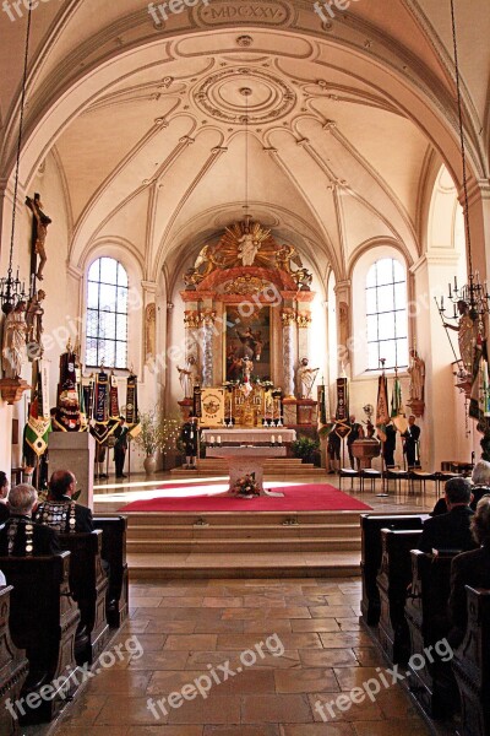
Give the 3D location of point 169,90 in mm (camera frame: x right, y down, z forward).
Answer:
(-1635, -6022, 13328)

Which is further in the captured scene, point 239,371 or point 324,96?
point 239,371

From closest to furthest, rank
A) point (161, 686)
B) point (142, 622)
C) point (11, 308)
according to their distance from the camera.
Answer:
point (161, 686), point (142, 622), point (11, 308)

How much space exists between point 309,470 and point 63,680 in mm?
14004

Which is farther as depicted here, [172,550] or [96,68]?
[96,68]

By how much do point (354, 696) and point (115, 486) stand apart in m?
10.6

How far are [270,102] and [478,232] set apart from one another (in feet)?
20.3

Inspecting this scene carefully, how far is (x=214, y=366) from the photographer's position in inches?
778

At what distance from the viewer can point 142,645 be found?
4598 millimetres

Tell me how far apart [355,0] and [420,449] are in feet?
32.2

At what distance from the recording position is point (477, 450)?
10.9 meters

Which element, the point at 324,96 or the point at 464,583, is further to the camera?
the point at 324,96

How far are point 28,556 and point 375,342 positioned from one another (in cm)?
1530

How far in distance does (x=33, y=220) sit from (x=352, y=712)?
1132 centimetres

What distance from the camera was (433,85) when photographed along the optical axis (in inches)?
412

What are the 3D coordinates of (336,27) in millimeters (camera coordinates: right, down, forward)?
(1596, -5946, 10742)

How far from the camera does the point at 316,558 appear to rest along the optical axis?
24.1 feet

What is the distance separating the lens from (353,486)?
43.4 ft

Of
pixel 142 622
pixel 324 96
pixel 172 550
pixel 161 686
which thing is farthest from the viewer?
pixel 324 96

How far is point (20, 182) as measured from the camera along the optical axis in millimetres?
10789

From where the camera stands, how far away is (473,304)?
923cm

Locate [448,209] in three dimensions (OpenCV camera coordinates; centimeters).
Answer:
(488, -379, 1469)

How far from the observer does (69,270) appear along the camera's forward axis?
15.8m
